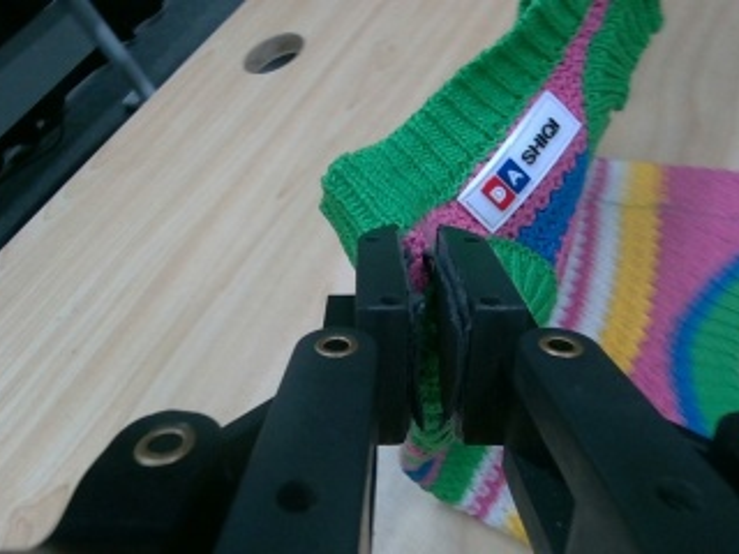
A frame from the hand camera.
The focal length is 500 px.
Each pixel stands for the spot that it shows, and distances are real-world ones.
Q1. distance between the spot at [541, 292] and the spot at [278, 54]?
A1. Approximately 32.9 centimeters

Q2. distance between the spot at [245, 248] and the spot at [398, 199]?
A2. Approximately 17.4 centimeters

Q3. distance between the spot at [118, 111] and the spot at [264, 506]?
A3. Approximately 210.9 centimeters

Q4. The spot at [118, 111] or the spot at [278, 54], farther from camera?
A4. The spot at [118, 111]

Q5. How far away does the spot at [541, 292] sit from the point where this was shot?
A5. Approximately 12.6 centimeters

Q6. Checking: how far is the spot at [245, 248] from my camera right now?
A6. Approximately 27.5 centimeters

